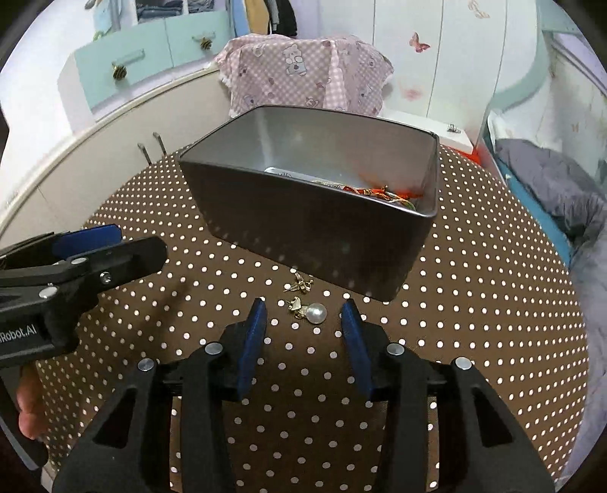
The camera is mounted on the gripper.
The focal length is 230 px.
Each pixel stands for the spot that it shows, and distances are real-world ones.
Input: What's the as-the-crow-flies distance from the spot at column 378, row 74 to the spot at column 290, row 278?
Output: about 49.7 in
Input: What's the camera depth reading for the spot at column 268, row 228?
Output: about 4.9 in
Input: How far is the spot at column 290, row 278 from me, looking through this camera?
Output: about 5.6 in
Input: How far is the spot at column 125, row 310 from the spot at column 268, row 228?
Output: about 4.8 in
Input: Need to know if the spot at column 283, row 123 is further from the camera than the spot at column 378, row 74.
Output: no
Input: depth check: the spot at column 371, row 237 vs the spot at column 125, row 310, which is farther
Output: the spot at column 125, row 310
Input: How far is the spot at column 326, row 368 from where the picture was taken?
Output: about 4.2 in
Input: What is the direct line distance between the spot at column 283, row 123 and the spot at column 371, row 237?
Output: about 5.1 in
